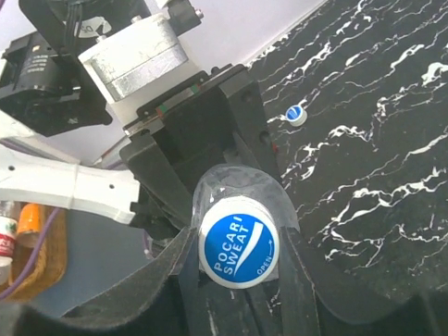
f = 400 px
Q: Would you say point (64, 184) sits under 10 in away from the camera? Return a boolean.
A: false
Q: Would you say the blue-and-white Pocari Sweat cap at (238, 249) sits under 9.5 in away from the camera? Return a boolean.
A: true
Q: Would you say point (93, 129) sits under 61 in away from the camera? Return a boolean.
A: true
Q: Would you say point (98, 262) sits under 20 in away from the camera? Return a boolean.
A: false
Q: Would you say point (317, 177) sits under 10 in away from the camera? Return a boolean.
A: false
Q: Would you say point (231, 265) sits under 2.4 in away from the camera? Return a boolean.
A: false
